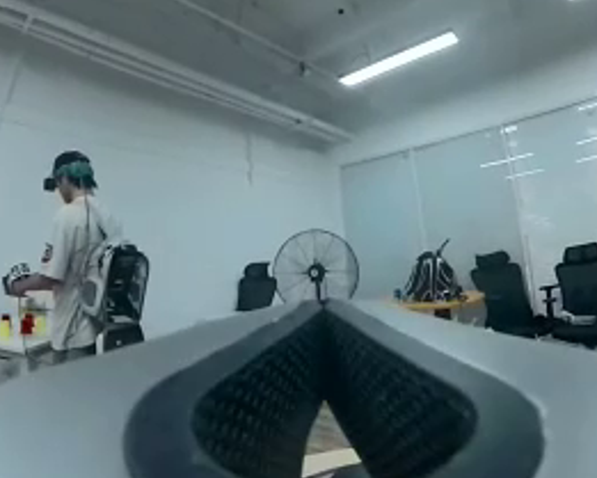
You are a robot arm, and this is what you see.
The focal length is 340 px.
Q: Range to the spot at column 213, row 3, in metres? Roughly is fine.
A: 3.09 metres
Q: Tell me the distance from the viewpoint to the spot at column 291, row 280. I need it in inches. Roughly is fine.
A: 131 inches
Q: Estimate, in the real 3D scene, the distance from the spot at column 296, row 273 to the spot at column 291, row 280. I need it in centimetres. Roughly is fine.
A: 8 centimetres
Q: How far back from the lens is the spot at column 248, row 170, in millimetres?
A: 3909 millimetres
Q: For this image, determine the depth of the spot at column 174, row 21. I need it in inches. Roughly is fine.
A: 122 inches
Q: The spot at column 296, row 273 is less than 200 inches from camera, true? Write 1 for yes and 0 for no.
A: 1
